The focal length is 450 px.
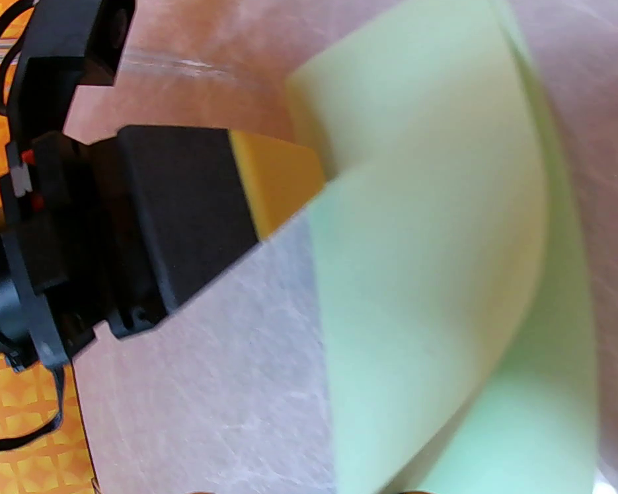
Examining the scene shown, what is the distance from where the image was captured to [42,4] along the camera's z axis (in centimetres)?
12.4

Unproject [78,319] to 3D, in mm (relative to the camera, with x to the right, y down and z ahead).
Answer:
(-70, 21, 121)

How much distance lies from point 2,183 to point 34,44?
57 millimetres

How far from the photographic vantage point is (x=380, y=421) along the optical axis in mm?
147

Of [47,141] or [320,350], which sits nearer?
[47,141]

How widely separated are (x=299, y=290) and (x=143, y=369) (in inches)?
8.02

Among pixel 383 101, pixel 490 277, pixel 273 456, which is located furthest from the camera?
pixel 273 456

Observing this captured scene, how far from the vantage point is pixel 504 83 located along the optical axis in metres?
0.109

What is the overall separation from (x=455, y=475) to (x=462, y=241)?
75 mm

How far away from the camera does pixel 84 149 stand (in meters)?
0.123

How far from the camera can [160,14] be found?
0.285 metres

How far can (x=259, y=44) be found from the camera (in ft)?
0.633

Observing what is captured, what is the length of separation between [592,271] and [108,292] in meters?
0.136

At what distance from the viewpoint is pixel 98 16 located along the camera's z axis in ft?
0.422

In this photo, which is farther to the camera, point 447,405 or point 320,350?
point 320,350

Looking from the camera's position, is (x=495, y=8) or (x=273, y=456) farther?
(x=273, y=456)

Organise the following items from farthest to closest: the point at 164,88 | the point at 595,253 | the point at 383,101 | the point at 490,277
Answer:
the point at 164,88
the point at 383,101
the point at 490,277
the point at 595,253

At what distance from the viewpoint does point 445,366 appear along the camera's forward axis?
0.127 meters

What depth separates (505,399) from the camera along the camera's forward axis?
0.112 meters

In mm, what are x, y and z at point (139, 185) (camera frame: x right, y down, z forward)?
(-49, -18, 121)

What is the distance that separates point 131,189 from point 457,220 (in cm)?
9.5

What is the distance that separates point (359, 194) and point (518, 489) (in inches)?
4.33

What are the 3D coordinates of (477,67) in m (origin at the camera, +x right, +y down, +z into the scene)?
(0.049, -0.053, 0.115)
